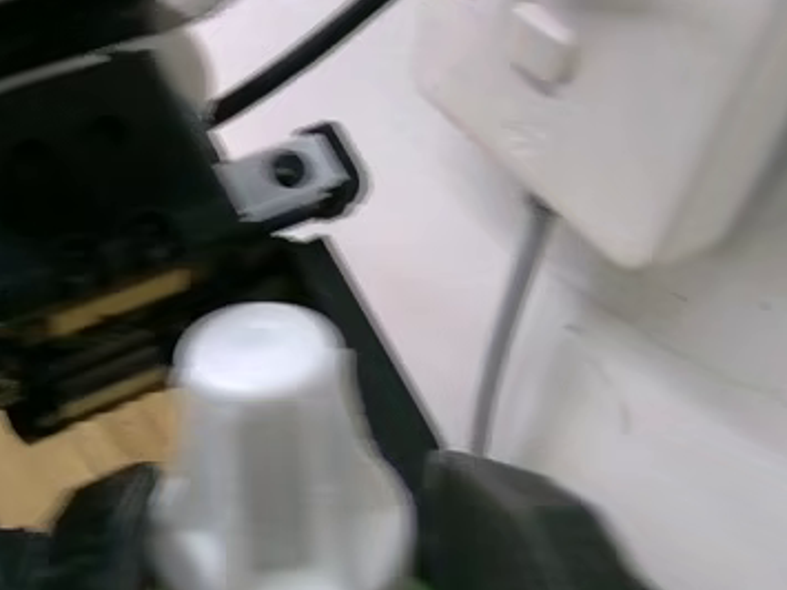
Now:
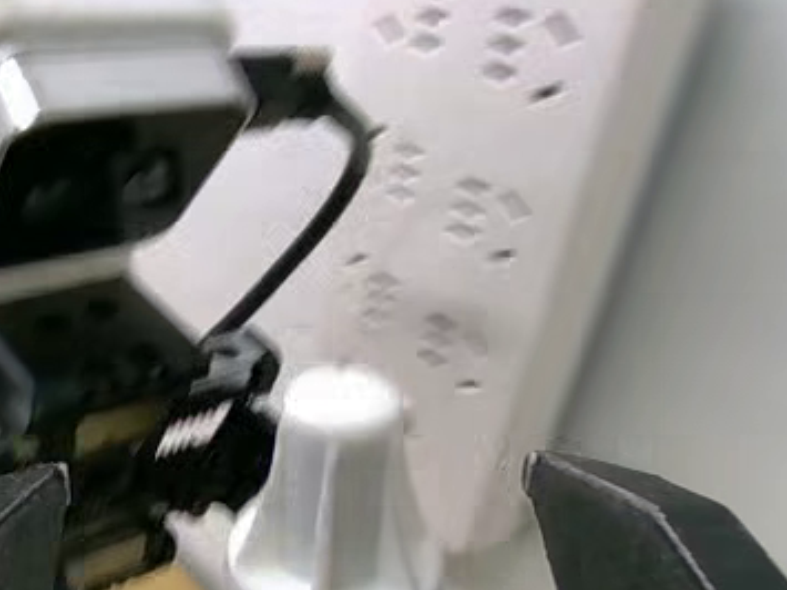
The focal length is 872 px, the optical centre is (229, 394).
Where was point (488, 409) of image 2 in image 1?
[721, 20]
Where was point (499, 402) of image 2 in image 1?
[744, 5]
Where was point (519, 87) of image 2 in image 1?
out of view
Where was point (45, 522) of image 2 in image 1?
on the gripper
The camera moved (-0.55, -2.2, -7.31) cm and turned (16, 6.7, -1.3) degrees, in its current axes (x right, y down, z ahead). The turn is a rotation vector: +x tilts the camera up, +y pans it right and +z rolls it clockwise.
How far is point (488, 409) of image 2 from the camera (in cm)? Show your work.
In image 1: (721, 20)
Lens distortion: small
Without the rotation = (721, 20) rotated by (-16, -6.7, 1.3) degrees = (570, 304)
Parallax in y = 304 - 409 = -105 px
Pixels from centre = 304 - 394 = -90 px
Depth = (focal length * move down - pixels from centre * move ahead) / parallax = (872 * (-2.2) - (-90) * (-7.31)) / (-105) = (-1918.4 - 657.9) / (-105) = -2576.3 / (-105) = 24.5 cm
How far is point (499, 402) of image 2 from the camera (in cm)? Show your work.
In image 1: (744, 5)
Lens distortion: too large to triangulate
Depth by eye ≈ 23.6 cm
